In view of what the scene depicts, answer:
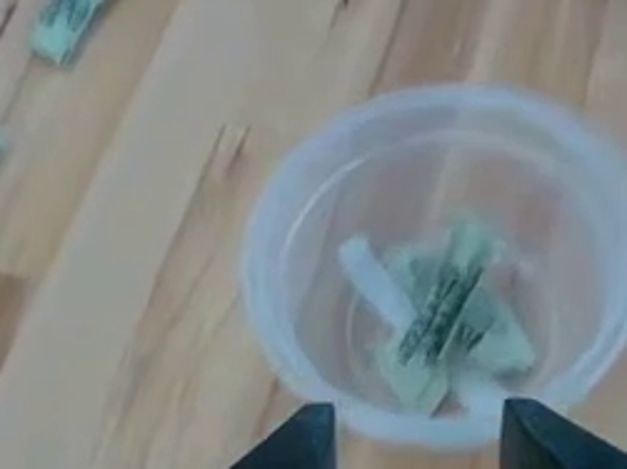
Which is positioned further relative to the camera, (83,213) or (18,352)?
(83,213)

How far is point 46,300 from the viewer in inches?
11.69

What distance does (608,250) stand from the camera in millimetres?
210

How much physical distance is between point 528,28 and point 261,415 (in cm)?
17.8

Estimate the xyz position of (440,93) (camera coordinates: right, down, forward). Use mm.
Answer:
(38, -41, 239)

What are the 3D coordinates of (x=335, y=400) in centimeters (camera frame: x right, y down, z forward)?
(0.6, 4.1, 19.6)

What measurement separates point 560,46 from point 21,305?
0.221m

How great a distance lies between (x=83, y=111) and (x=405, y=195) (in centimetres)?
15.1

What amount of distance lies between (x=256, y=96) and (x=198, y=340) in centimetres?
10.4

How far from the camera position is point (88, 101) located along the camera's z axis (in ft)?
1.123

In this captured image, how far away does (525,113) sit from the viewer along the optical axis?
22.9 cm

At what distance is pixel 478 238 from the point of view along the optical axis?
0.875 ft

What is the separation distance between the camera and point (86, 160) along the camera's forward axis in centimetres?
32.6

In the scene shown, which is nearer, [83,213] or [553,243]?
[553,243]

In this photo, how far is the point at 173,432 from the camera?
0.260m

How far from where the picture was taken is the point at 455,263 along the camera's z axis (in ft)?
0.847

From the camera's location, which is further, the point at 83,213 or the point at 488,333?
the point at 83,213
